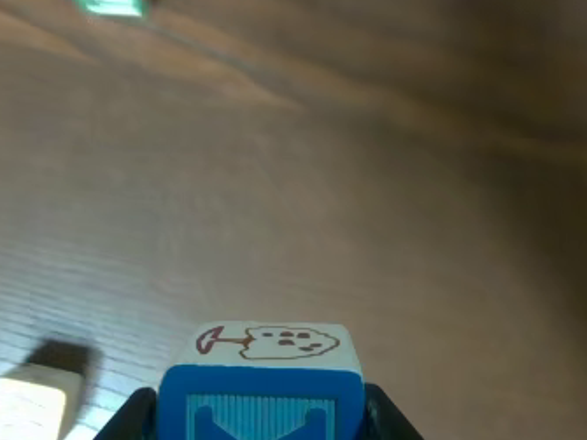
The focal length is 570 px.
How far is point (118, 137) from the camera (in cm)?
26.9
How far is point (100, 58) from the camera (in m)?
0.270
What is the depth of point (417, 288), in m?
0.272
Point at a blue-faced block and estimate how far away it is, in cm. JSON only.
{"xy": [260, 407], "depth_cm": 8.3}
